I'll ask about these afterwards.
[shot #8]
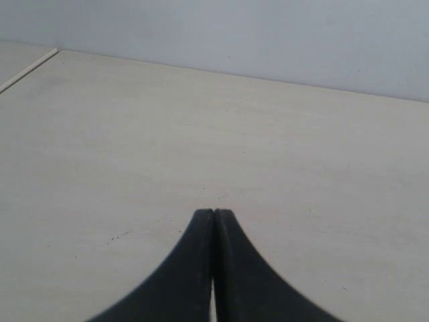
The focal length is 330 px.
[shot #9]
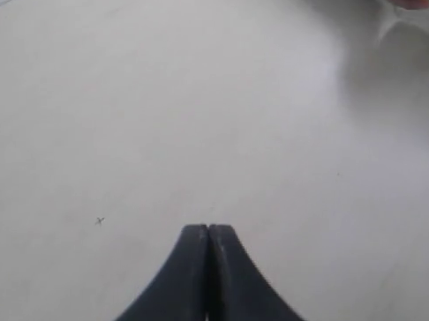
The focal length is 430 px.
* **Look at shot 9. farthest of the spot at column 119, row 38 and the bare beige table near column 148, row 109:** The spot at column 119, row 38.
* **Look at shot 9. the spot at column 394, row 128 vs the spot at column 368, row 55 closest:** The spot at column 394, row 128.
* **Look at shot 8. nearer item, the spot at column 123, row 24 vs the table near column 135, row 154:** The table near column 135, row 154.
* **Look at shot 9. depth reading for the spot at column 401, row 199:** 43 cm.
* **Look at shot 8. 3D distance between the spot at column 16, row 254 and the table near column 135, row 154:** 17 cm.
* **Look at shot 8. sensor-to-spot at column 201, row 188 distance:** 39 cm.
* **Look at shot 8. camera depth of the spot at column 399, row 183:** 44 cm.
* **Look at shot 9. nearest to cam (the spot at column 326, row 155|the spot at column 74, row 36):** The spot at column 326, row 155.
